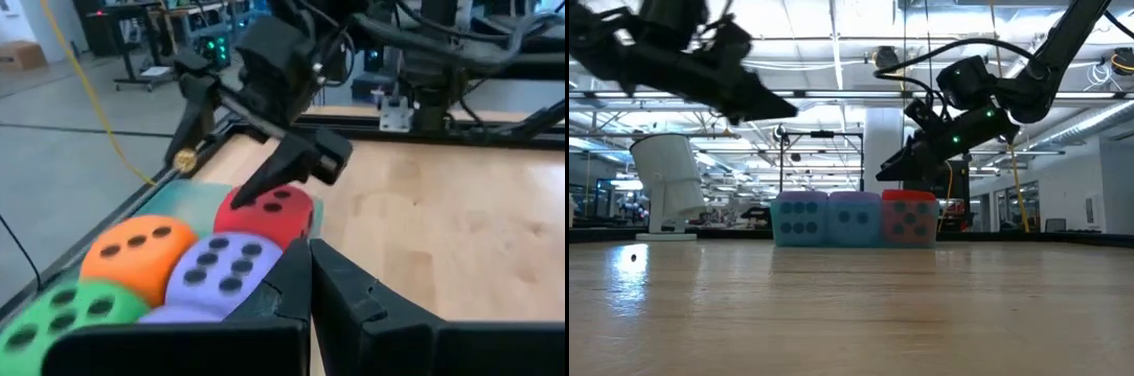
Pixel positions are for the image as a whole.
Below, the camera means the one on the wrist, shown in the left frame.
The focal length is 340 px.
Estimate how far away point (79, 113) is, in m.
3.48
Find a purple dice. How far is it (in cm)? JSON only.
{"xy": [217, 266], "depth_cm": 25.3}
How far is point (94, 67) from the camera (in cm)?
507.8
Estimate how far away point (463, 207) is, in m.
0.43
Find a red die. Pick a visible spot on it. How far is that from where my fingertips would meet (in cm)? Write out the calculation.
Where the fingertips would meet: pixel (308, 251), depth ≈ 11.0 cm
Red die: pixel (266, 212), depth ≈ 29.9 cm
Forward = object depth − fingertip depth = 29.9 − 11.0 = 18.9 cm
Right of the fingertips ≈ -2.0 cm
Down from the fingertips ≈ -0.1 cm
Total distance = √(forward² + right² + down²) = √(18.9² + (-2.0)² + (-0.1)²) = 19.0 cm
